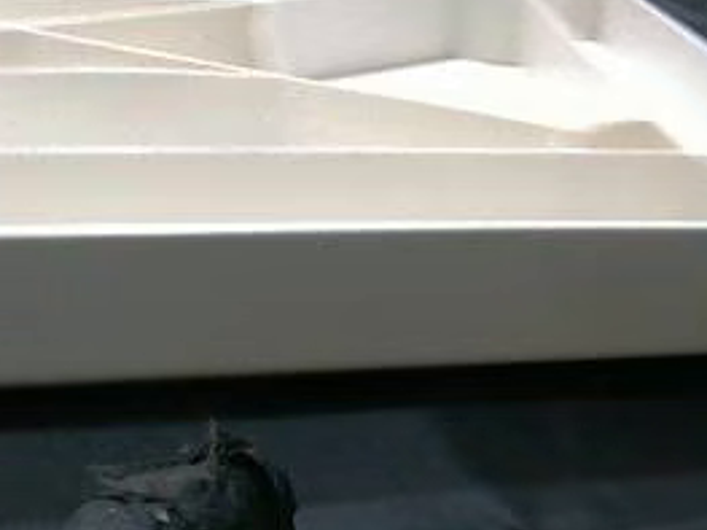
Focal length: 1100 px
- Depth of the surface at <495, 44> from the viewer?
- The surface at <495, 44> is at a depth of 485 millimetres.
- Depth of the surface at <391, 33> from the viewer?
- The surface at <391, 33> is at a depth of 467 millimetres.
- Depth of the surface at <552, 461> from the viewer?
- The surface at <552, 461> is at a depth of 236 millimetres.
